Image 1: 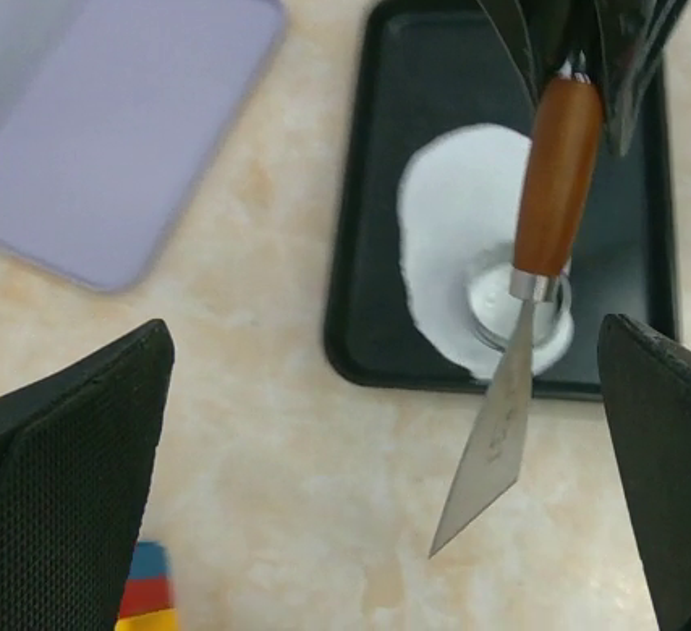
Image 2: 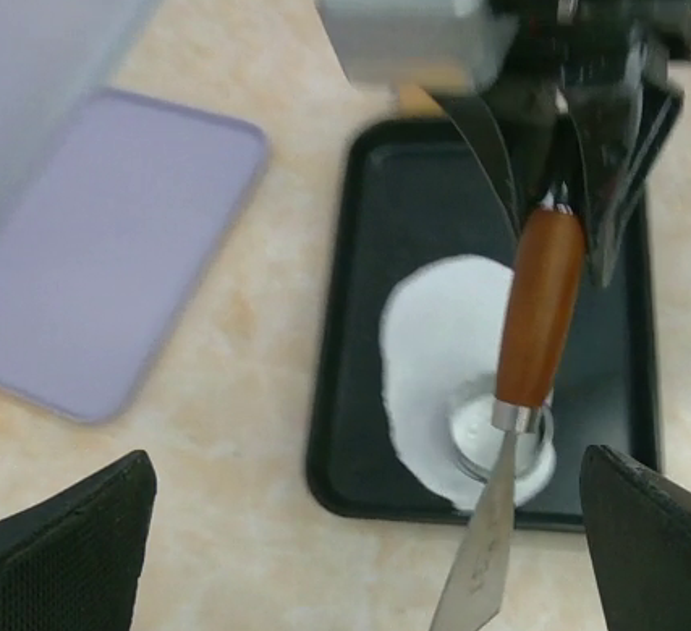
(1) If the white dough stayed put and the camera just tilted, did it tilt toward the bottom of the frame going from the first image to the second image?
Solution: no
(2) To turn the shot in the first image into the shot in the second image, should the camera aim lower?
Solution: no
